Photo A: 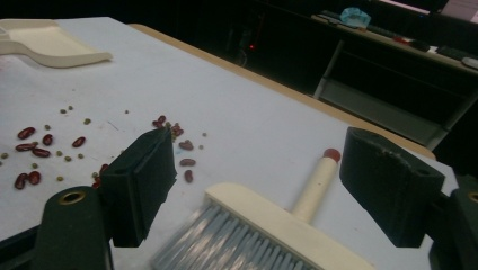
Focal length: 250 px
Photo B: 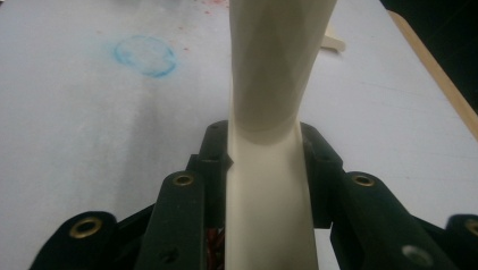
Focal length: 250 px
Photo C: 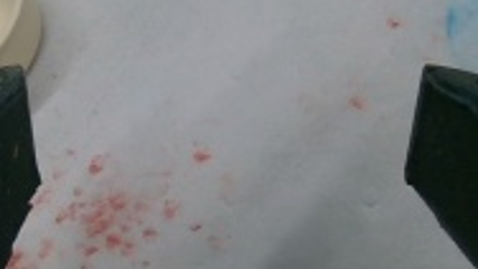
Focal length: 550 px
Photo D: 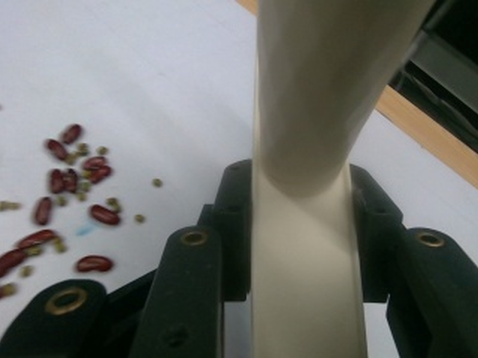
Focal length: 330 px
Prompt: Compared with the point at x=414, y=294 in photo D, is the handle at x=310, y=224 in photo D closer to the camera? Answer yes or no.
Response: No

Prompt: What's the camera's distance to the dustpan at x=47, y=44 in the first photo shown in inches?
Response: 16.4 inches

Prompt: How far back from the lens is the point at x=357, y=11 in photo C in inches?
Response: 6.8 inches

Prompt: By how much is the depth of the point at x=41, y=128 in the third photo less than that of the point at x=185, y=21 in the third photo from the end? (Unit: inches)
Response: 2.7 inches

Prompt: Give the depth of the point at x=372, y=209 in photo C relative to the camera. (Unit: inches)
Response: 5.6 inches

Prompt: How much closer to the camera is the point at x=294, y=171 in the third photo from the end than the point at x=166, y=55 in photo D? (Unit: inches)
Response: 7.5 inches

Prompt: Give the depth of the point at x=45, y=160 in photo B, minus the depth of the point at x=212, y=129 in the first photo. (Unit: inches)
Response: -7.6 inches

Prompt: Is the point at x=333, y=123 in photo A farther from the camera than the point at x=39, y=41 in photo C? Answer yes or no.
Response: Yes

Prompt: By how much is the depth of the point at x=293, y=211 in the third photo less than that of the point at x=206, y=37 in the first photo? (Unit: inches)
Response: 54.1 inches

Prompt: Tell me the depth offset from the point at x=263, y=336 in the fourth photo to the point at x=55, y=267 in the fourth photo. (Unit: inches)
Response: 3.6 inches

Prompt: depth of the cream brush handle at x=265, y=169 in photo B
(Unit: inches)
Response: 3.4 inches

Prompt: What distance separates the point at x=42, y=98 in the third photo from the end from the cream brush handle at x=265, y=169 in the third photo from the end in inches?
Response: 6.1 inches

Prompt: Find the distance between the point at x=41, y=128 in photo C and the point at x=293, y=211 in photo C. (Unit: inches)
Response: 3.4 inches

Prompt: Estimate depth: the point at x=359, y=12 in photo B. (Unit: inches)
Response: 16.0 inches

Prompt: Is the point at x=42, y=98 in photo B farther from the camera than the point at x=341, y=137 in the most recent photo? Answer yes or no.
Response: Yes

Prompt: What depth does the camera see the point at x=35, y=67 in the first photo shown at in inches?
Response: 13.7 inches

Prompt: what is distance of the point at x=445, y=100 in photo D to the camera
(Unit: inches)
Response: 59.7 inches

